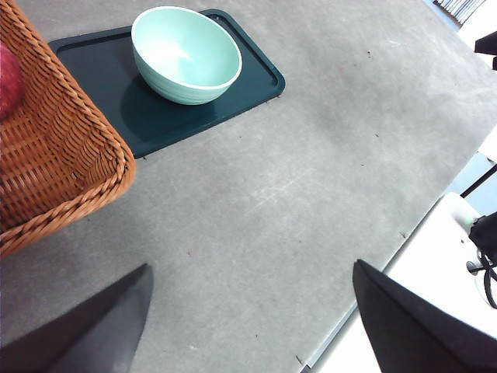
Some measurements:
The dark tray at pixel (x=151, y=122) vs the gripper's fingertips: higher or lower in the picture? The dark tray at pixel (x=151, y=122) is higher in the picture.
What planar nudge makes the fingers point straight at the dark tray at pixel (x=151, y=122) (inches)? Move 4.5 in left and 0.1 in up to align with the dark tray.
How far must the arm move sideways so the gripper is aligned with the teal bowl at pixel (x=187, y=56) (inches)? It's 3.3 in left.
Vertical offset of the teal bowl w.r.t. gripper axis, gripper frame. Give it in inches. I'd say 2.7 in up.
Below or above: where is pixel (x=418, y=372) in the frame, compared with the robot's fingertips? In the frame, pixel (x=418, y=372) is below the robot's fingertips.
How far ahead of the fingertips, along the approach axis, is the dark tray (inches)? About 11.0 in, forward only.
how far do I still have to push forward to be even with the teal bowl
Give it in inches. 14.5 in.
